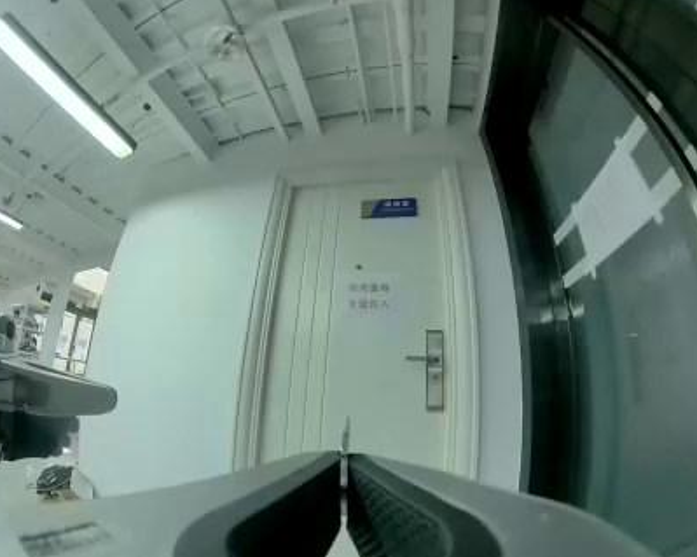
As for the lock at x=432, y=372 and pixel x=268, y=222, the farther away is pixel x=268, y=222.
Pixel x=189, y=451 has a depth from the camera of 0.991m.
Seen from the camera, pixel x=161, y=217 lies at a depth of 1.679m.
